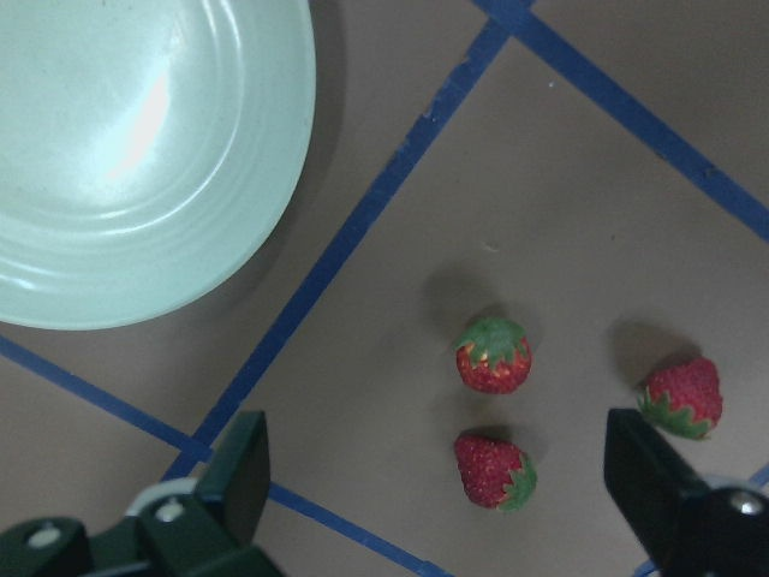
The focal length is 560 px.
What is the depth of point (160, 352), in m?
0.25
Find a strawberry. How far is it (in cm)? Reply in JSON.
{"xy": [681, 402], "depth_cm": 23.5}
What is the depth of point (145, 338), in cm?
25.1
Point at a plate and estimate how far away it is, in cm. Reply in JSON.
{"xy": [156, 119], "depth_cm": 20.9}
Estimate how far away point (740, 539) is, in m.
0.09
